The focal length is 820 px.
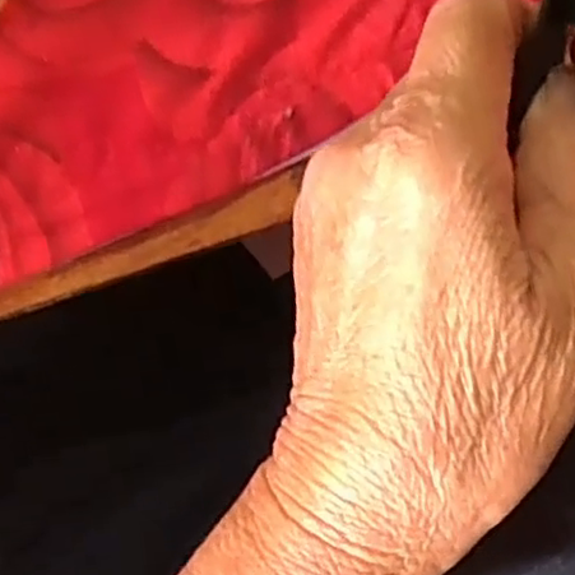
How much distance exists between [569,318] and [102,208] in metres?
0.159

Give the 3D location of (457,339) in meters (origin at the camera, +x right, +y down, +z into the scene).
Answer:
(0.034, 0.011, 0.163)

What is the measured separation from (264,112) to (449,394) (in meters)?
0.137

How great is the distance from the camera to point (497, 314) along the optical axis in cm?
16.2

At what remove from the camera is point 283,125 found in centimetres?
26.9

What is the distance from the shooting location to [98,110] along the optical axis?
275 millimetres

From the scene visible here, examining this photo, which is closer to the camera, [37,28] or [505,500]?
[505,500]

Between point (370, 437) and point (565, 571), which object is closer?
point (370, 437)

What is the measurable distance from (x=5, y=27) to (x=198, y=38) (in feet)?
0.201

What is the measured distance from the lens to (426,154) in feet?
0.542

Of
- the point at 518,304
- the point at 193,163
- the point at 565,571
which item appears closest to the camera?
the point at 518,304

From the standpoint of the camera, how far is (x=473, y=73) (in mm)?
175

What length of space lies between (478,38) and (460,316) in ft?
0.198

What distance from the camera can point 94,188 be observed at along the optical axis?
272 millimetres

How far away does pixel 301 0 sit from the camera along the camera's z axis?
0.272 m

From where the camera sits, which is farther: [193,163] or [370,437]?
[193,163]

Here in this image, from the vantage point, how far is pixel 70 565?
14.11 inches

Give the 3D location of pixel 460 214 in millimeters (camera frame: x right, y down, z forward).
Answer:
(34, -14, 163)

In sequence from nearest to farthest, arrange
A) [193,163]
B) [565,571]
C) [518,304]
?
1. [518,304]
2. [565,571]
3. [193,163]

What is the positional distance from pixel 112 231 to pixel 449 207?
13.8cm

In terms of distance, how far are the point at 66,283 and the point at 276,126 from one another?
8.7 centimetres

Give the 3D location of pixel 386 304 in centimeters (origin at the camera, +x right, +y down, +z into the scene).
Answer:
(2.1, 0.4, 16.8)

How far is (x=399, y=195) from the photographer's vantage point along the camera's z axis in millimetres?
168
